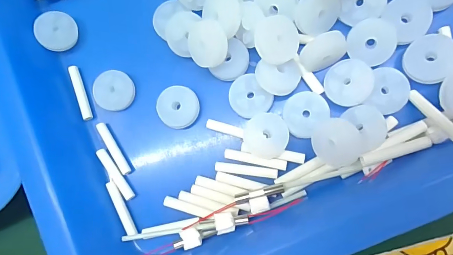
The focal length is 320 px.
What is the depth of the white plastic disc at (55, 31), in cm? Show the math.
Edge pixels: (33, 31), (78, 31)
Physical span ≈ 2.5 cm
Apparent span = 78 − 33 = 45 px
Distance = focal length × physical span / apparent span = 320 × 2.5 / 45 = 17.8 cm
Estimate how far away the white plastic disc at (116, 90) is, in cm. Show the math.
Edge pixels: (92, 90), (135, 90)
Physical span ≈ 2.3 cm
Apparent span = 135 − 92 = 43 px
Distance = focal length × physical span / apparent span = 320 × 2.3 / 43 = 17.1 cm
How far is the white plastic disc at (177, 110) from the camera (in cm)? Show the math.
Edge pixels: (155, 107), (200, 107)
Physical span ≈ 2.2 cm
Apparent span = 200 − 155 = 45 px
Distance = focal length × physical span / apparent span = 320 × 2.2 / 45 = 15.6 cm
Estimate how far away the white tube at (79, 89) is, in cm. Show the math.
Edge pixels: (72, 65), (89, 120)
Physical span ≈ 3.1 cm
Apparent span = √((89 − 72)² + (120 − 65)²) = 58 px
Distance = focal length × physical span / apparent span = 320 × 3.1 / 58 = 17.1 cm
